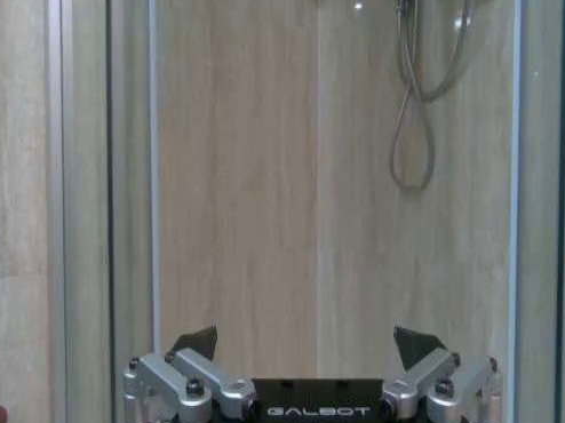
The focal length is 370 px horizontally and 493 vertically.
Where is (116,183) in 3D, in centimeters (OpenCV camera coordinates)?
(-25.3, -3.2, 57.8)

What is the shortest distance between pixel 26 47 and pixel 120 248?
1.684ft

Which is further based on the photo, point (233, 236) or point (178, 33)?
point (233, 236)

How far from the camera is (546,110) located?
50.6 cm

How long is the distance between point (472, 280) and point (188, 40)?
0.92 meters

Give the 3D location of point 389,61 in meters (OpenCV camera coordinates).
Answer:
(0.335, -0.351, 1.162)

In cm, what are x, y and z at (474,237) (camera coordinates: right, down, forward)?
(50.4, 5.0, 97.1)

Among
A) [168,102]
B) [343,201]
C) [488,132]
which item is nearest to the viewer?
[488,132]

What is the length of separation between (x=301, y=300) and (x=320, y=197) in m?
0.29

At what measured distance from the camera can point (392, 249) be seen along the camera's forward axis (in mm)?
1144

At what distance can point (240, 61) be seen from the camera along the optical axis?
1194mm

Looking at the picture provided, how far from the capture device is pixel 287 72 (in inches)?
51.73

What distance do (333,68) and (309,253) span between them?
50.7 cm

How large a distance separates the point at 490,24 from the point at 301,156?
650 millimetres

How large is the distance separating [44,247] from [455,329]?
3.400ft

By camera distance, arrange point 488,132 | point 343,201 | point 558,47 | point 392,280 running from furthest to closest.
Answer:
point 343,201
point 392,280
point 488,132
point 558,47

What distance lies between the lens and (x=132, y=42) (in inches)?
22.24

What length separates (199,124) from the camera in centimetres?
110.8

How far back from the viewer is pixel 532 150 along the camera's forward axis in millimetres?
506

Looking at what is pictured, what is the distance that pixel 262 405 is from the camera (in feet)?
0.45

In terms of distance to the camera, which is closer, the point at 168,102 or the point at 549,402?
the point at 549,402

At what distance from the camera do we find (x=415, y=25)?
1094 mm

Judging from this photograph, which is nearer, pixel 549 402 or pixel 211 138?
pixel 549 402
